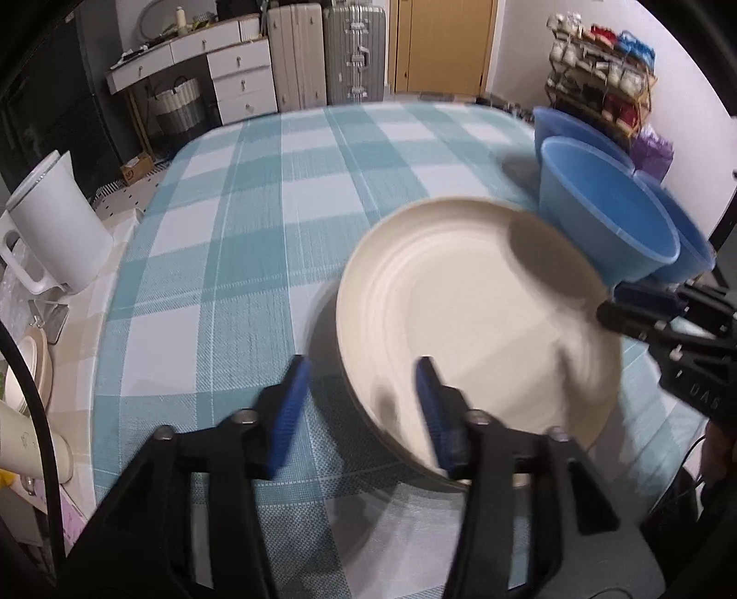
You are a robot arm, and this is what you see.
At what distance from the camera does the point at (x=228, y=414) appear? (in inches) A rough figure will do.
7 inches
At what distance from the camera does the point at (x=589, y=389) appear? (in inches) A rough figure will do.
6 inches
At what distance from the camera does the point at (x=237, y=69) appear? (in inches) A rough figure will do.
49 inches
